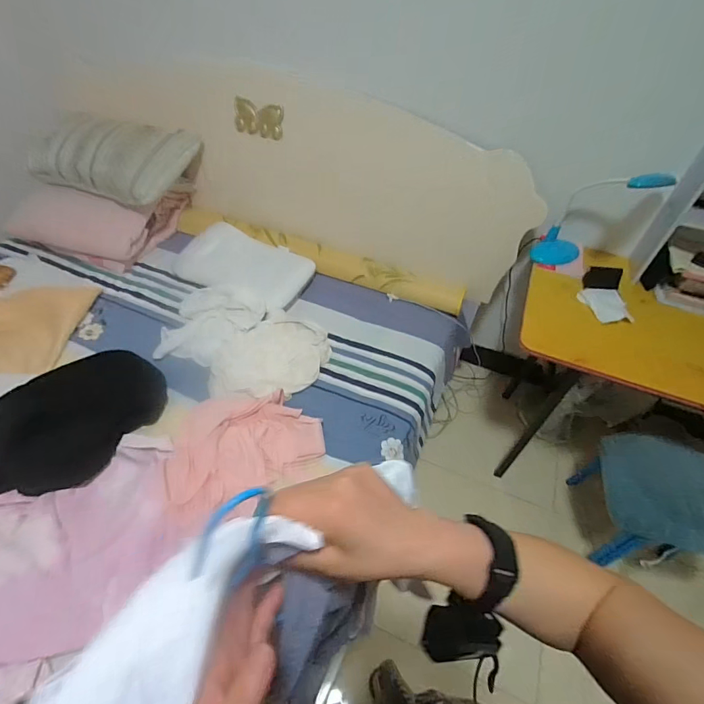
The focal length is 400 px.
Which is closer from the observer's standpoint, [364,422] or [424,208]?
[364,422]

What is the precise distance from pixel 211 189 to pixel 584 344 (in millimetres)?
1560

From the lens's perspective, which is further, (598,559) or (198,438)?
(598,559)

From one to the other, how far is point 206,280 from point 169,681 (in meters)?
1.483

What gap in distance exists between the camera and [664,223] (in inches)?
47.53

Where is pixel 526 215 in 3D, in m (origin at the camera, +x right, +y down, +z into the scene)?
(0.587, -0.459, 1.354)

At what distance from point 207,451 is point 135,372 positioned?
0.395 m

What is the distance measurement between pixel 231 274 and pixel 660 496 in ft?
5.187

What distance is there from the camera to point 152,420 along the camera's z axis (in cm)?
111.4

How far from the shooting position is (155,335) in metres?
1.330

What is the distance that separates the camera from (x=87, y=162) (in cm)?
150.0

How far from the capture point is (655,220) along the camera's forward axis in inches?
49.96

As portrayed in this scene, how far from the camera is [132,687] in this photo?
222 mm

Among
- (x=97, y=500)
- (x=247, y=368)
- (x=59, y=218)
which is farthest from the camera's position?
(x=59, y=218)

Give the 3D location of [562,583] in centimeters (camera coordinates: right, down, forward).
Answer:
(17.6, 19.4, 33.7)

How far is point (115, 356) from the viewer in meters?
1.227

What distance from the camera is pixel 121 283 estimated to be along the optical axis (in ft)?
4.840

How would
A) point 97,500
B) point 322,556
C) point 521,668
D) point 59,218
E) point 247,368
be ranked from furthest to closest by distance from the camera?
point 59,218 → point 247,368 → point 97,500 → point 521,668 → point 322,556

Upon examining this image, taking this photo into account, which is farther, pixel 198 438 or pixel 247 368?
pixel 247 368

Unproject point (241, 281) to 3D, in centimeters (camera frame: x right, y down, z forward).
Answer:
(-43.2, -27.3, 157.1)

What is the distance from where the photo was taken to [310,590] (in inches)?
12.79

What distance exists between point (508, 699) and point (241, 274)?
1.435 meters

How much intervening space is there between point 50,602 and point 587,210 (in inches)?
67.29
